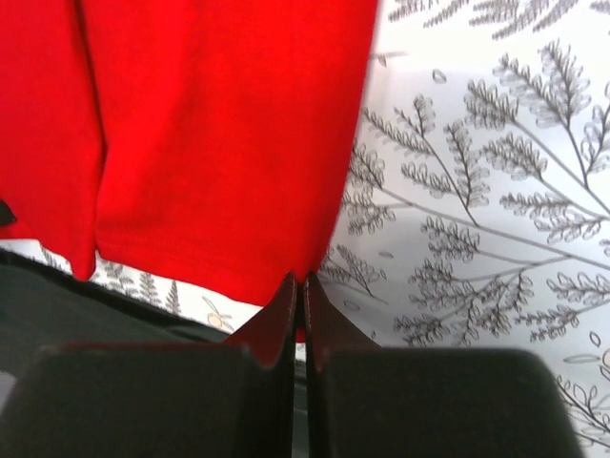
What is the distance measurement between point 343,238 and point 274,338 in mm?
64

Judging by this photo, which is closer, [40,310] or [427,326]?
[427,326]

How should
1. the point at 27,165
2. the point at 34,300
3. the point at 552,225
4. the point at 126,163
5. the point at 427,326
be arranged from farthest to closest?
the point at 34,300, the point at 27,165, the point at 126,163, the point at 427,326, the point at 552,225

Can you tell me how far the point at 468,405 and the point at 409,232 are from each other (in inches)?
3.97

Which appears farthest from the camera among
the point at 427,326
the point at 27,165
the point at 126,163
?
the point at 27,165

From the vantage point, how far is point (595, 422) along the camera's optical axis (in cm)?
12.3

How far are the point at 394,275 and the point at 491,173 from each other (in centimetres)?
4.8

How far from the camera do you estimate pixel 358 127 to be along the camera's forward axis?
0.123 m

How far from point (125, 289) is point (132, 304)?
0.034 feet

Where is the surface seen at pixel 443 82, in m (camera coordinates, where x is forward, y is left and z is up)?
(0.108, -0.040, 0.044)

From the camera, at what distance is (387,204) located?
12.8 cm

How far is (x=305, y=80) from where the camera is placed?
11.8 centimetres

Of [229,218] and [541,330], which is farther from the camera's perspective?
[229,218]

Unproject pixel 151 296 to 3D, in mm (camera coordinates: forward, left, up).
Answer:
(202, 84, -34)

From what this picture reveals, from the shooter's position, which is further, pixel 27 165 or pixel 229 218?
pixel 27 165

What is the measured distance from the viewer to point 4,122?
0.193 meters

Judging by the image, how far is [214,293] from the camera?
18.0 centimetres

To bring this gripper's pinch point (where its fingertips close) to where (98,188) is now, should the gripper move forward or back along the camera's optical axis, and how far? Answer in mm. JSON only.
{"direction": "forward", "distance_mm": 26}

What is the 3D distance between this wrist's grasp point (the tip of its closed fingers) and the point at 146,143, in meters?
0.083

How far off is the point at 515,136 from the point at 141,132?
5.28 inches

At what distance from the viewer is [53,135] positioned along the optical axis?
0.587ft

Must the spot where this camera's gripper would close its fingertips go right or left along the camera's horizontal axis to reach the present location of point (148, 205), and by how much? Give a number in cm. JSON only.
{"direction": "left", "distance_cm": 6.7}

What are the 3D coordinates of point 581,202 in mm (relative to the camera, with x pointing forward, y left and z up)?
(103, -77, 9)

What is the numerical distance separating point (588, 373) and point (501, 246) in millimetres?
50

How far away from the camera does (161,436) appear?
2.9 cm

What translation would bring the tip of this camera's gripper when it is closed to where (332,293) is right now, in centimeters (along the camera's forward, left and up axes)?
(0.1, -1.2, -0.5)

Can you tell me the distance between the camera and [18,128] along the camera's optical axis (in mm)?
190
